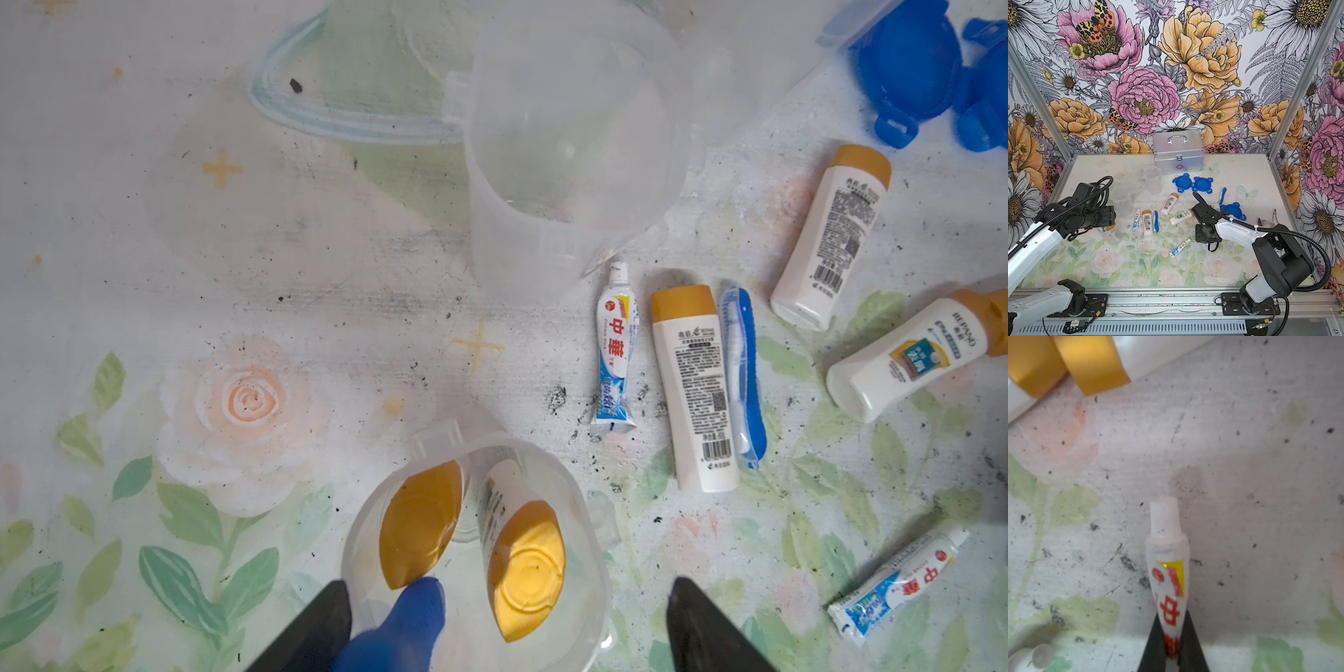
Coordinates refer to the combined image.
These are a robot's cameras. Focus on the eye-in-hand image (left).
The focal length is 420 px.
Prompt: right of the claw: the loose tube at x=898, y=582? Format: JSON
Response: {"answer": true}

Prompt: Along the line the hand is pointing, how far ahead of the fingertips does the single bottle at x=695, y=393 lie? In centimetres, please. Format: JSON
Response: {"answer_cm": 15.6}

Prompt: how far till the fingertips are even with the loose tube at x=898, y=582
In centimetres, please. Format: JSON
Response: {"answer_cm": 12.1}

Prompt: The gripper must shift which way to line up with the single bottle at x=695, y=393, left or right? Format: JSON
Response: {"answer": "right"}

